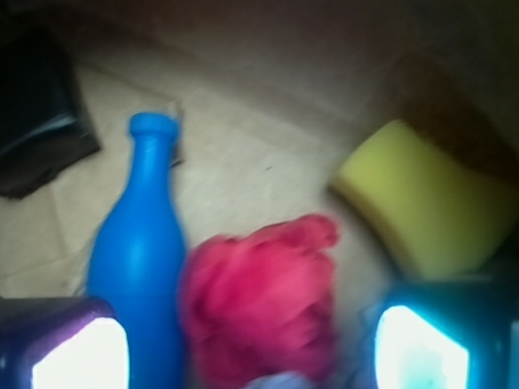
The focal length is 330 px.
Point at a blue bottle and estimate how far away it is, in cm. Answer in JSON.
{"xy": [137, 258], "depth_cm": 9.6}
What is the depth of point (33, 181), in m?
0.121
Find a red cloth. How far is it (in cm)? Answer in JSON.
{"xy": [256, 291], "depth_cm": 8.0}
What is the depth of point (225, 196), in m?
0.128
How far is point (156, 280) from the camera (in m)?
0.095
